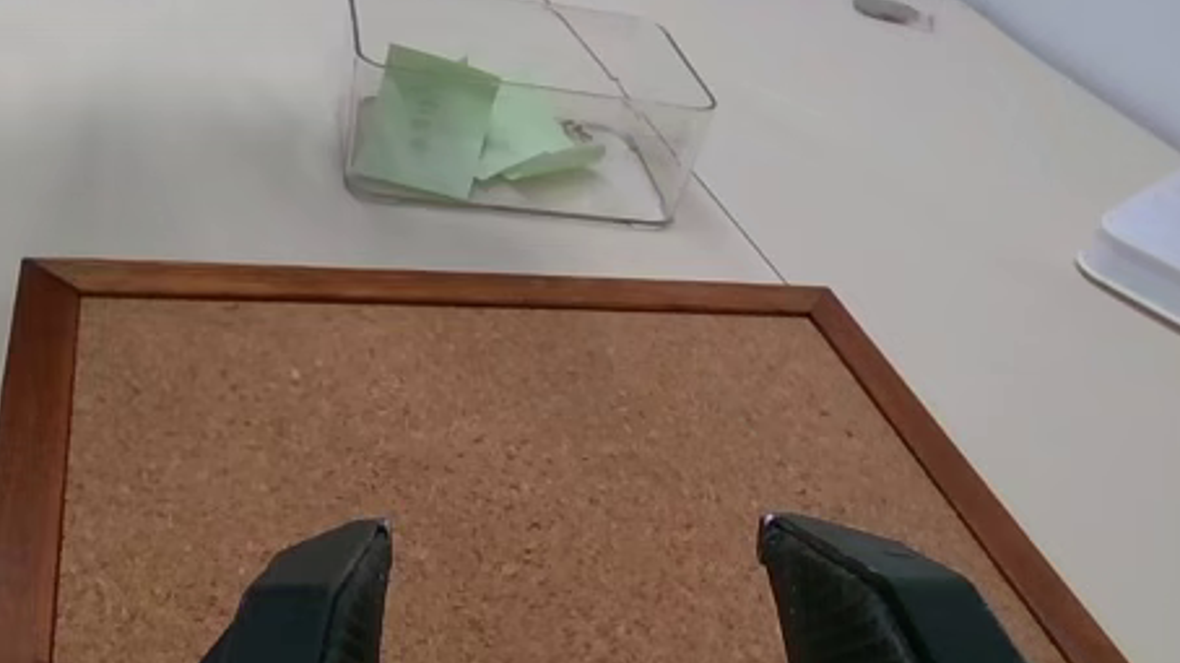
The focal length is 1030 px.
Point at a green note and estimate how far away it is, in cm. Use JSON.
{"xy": [427, 113], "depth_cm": 39.4}
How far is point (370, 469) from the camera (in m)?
0.278
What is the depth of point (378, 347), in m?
0.320
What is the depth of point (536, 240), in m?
0.406
